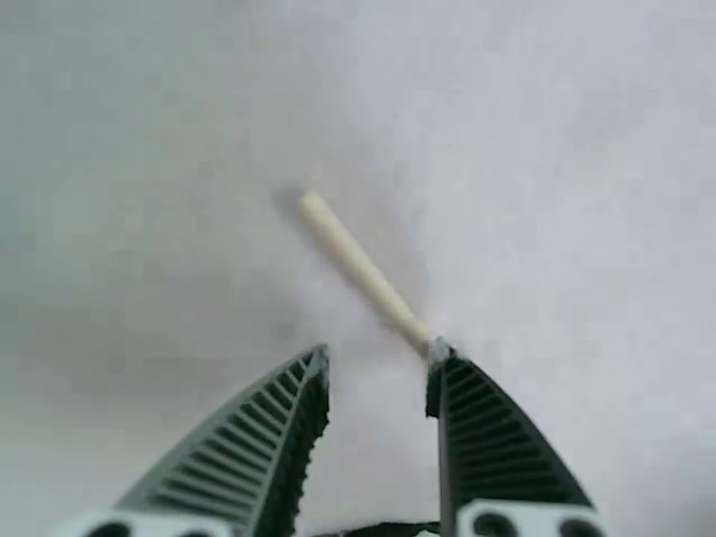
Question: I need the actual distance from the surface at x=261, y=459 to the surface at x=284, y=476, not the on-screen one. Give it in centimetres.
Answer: 0.5

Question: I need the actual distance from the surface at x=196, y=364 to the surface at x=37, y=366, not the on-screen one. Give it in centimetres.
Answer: 4.6

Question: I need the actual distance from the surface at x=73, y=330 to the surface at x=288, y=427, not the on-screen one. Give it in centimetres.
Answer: 8.1

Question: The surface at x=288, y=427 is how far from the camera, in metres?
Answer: 0.101

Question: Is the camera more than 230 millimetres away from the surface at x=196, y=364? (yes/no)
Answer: no

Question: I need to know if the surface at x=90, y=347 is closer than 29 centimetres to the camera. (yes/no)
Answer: yes

